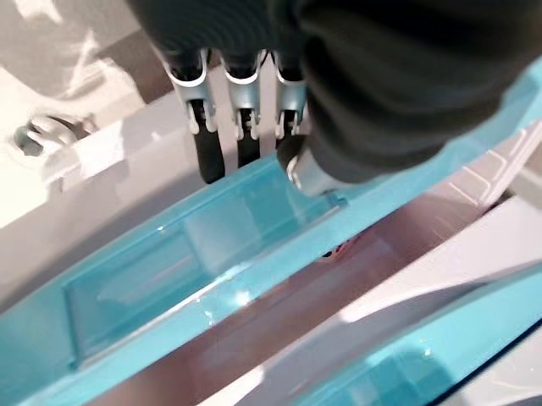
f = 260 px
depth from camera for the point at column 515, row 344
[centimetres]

Approx. 14.8 cm

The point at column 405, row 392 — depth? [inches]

Approx. 5.7 in

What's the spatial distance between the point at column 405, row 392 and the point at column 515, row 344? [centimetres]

Approx. 6.9 cm

